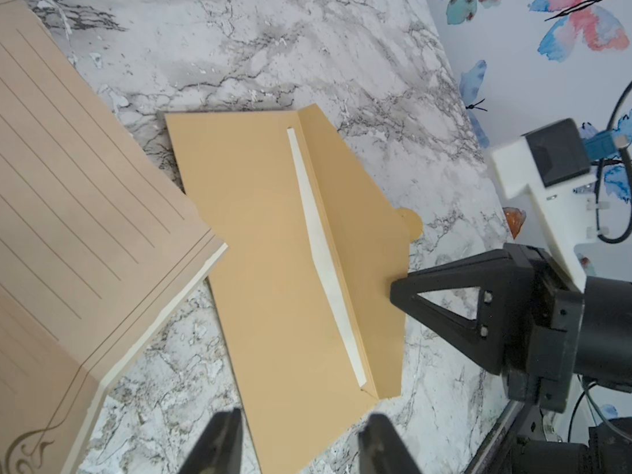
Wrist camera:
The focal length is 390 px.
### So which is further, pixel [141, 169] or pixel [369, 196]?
pixel [369, 196]

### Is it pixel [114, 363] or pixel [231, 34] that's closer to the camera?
pixel [114, 363]

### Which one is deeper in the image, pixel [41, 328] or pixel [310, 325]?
pixel [310, 325]

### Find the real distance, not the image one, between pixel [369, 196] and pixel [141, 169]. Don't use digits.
one hundred forty-nine millimetres

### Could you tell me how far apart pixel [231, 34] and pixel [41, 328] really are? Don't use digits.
two hundred thirty-nine millimetres

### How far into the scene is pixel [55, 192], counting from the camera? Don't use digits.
one hundred eighty-six millimetres

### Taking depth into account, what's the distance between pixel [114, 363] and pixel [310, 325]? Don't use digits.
one hundred thirty-three millimetres

